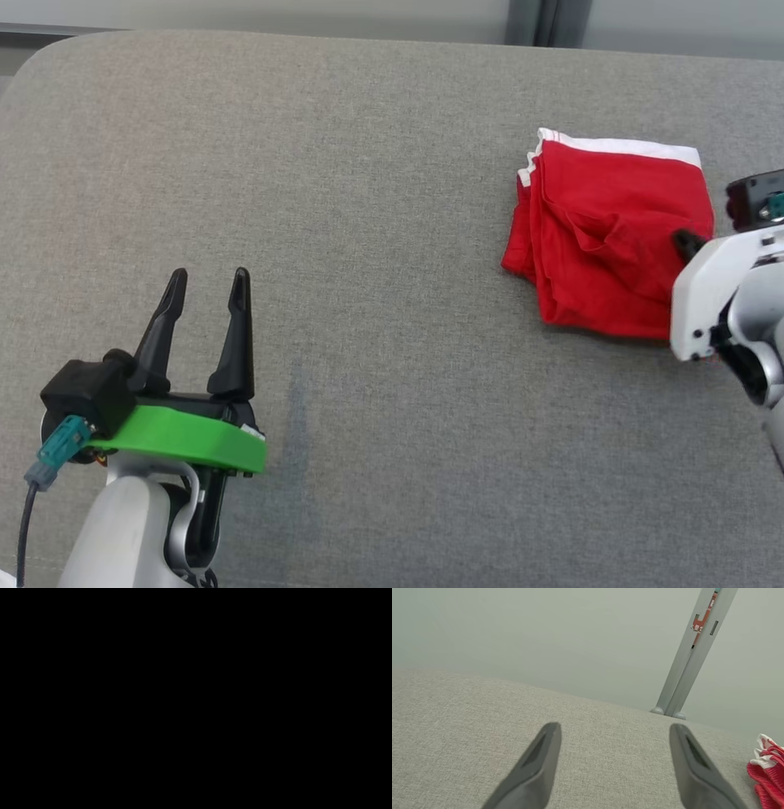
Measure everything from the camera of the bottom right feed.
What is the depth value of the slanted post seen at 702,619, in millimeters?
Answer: 650 mm
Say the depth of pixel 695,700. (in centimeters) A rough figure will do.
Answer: 74 cm
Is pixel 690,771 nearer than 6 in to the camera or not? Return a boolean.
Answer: true
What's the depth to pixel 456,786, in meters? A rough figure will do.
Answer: 0.23 m
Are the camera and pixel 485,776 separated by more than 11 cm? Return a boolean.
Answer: true
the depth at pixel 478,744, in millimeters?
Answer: 282 mm
